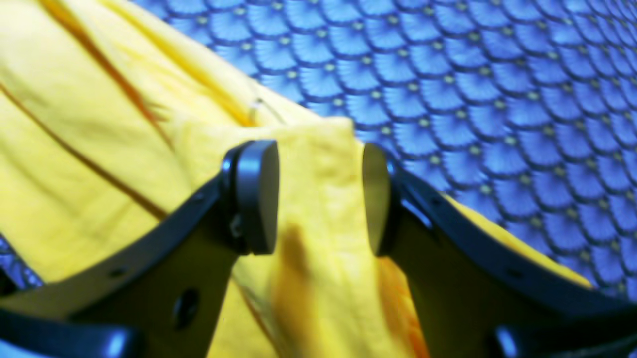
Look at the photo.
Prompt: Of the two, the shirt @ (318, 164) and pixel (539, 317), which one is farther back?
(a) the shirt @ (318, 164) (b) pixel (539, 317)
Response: (a) the shirt @ (318, 164)

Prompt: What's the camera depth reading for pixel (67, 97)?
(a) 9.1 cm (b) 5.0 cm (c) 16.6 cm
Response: (c) 16.6 cm

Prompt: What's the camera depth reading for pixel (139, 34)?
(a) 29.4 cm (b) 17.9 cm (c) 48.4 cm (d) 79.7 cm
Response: (b) 17.9 cm

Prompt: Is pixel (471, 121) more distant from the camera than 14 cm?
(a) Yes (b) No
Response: (a) Yes

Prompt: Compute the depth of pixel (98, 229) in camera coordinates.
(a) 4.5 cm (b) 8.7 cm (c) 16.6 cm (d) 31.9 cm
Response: (c) 16.6 cm

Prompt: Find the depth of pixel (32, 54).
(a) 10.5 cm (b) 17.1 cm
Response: (b) 17.1 cm

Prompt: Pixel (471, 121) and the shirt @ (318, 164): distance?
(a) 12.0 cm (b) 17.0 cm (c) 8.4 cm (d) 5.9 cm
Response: (a) 12.0 cm

